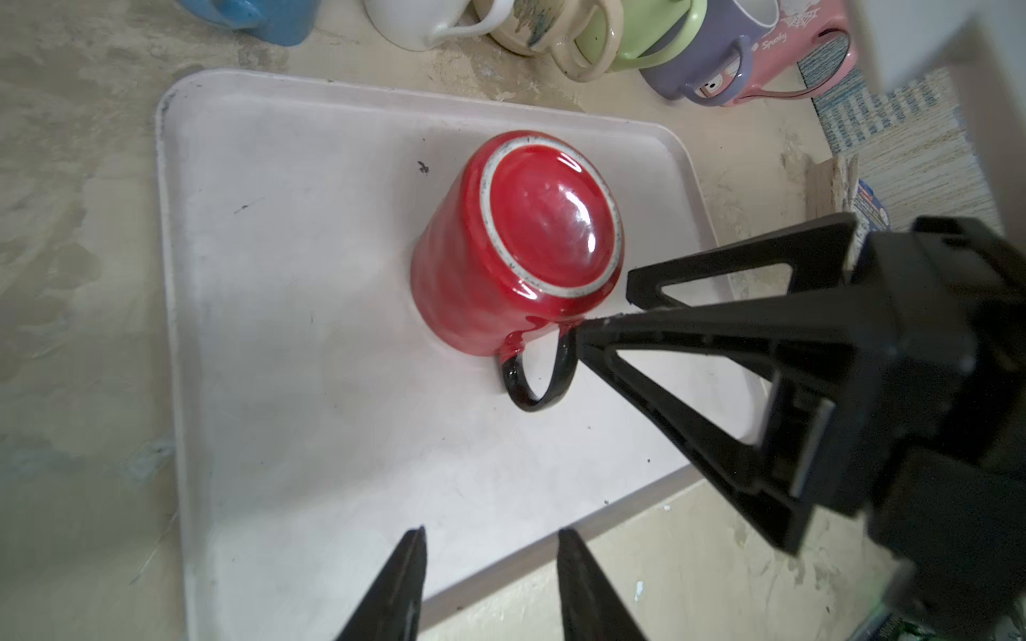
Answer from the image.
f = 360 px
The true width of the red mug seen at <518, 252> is 7.6cm.
